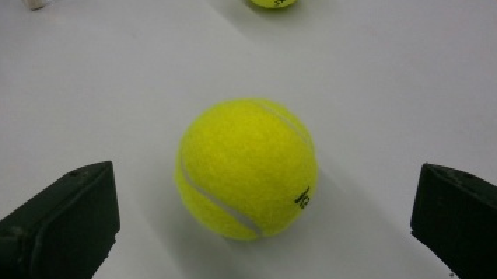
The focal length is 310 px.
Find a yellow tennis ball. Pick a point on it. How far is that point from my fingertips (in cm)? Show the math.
Where the fingertips would meet: at (262, 171), depth ≈ 11.2 cm
Yellow tennis ball: at (247, 170), depth ≈ 11.4 cm
Ahead = object depth - fingertip depth = 11.4 - 11.2 = 0.2 cm
Right of the fingertips ≈ -0.6 cm
Down from the fingertips ≈ 0.0 cm
Distance = √(ahead² + right² + down²) = √(0.2² + (-0.6)² + 0.0²) = 0.6 cm
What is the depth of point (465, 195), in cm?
7.2
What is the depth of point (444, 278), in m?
0.16
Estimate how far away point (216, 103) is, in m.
0.21
